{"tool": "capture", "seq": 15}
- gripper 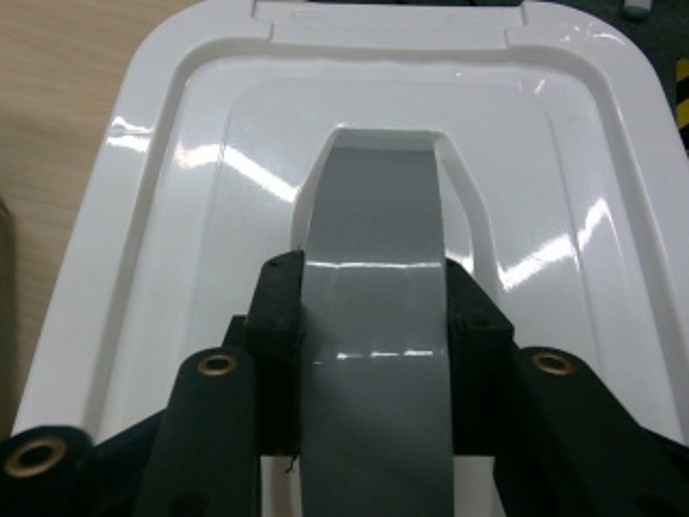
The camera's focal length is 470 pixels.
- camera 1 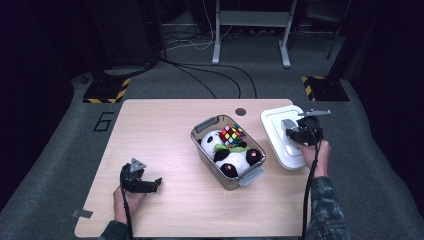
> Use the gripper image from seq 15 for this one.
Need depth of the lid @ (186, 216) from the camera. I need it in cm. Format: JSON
{"estimate_cm": 11.8}
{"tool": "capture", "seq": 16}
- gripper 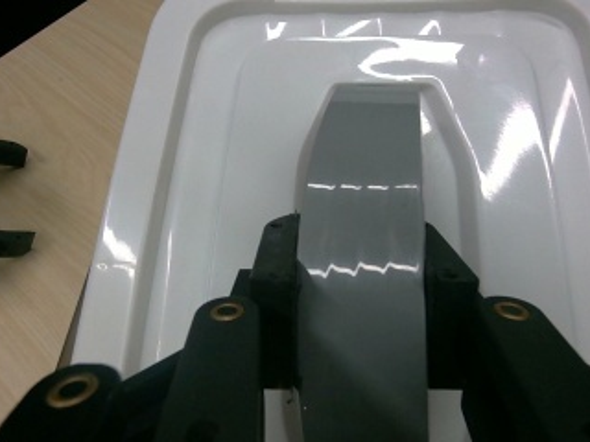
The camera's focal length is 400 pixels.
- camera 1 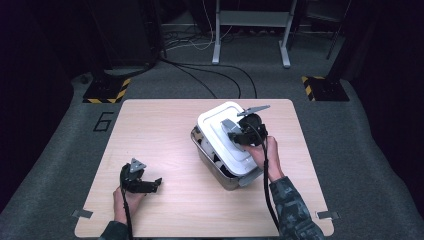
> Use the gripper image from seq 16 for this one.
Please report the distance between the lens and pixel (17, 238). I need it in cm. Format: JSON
{"estimate_cm": 30.7}
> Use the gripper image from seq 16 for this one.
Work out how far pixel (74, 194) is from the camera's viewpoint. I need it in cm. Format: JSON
{"estimate_cm": 34.4}
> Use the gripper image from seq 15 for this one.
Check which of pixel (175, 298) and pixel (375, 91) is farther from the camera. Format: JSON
{"estimate": "pixel (375, 91)"}
